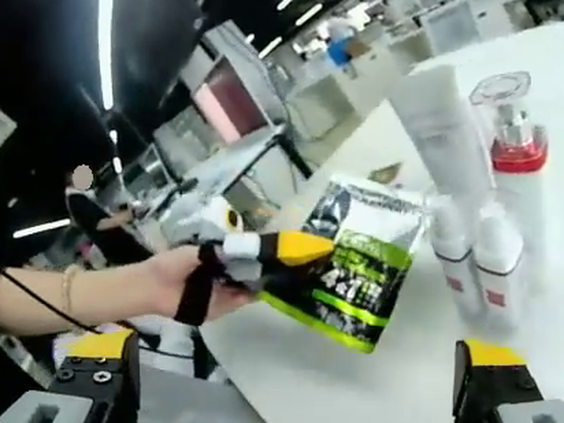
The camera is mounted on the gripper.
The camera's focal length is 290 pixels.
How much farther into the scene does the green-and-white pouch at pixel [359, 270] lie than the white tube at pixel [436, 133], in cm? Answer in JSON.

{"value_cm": 6.9}

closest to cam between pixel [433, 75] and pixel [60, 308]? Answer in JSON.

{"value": "pixel [433, 75]"}

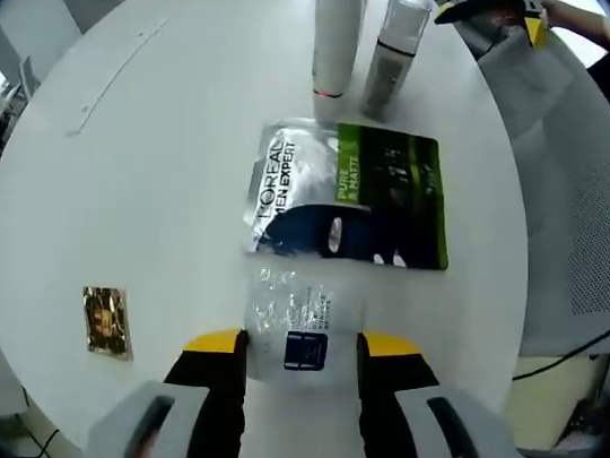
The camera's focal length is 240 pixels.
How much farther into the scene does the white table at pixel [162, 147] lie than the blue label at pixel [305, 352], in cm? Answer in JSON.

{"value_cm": 6.9}

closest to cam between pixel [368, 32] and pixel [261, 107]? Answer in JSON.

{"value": "pixel [261, 107]"}

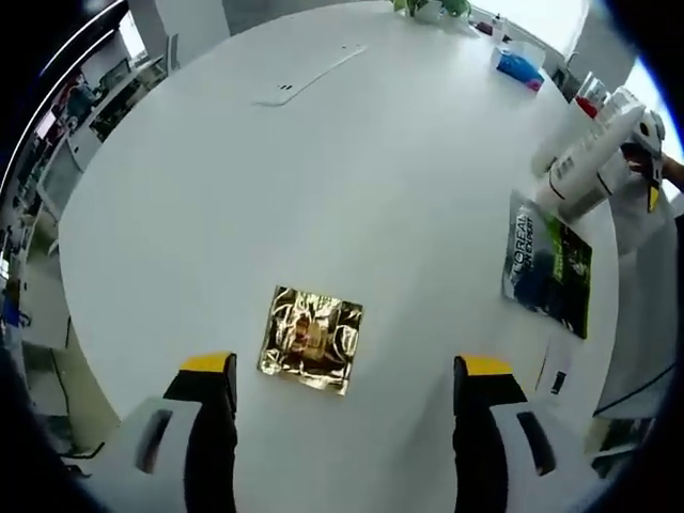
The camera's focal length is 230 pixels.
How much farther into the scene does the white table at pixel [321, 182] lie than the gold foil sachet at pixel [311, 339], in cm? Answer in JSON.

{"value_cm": 4.1}

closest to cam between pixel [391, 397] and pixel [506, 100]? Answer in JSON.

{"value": "pixel [391, 397]"}

